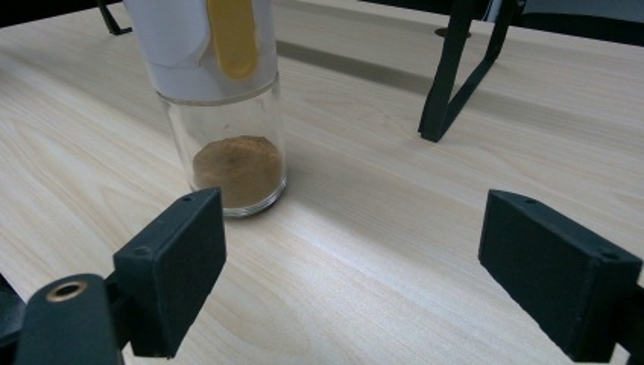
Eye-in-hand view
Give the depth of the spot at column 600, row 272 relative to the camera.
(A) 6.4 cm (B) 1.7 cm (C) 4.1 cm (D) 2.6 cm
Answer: (A) 6.4 cm
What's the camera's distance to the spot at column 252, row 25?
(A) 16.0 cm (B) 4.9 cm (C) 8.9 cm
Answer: (A) 16.0 cm
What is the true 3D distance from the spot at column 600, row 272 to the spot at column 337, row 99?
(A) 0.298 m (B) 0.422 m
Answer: (A) 0.298 m
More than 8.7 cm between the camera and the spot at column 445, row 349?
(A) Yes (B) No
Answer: (A) Yes
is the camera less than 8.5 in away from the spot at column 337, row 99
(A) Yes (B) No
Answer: (B) No
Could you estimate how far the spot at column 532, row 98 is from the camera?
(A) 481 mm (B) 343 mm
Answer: (B) 343 mm
